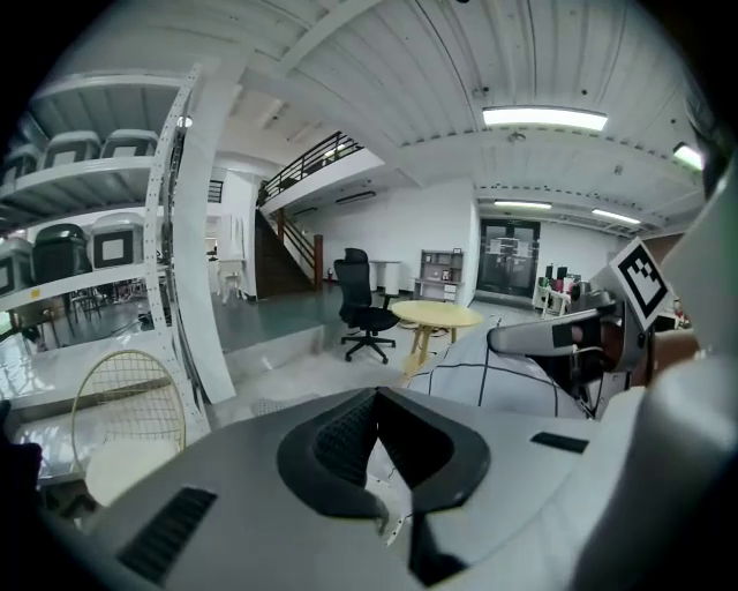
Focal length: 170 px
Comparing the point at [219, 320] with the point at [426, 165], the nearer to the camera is the point at [219, 320].
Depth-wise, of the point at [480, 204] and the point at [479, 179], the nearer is the point at [479, 179].
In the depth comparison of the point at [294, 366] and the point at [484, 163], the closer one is the point at [294, 366].
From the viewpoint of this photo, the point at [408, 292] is 4.1 meters away.
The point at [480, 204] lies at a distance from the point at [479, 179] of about 1.2 meters.
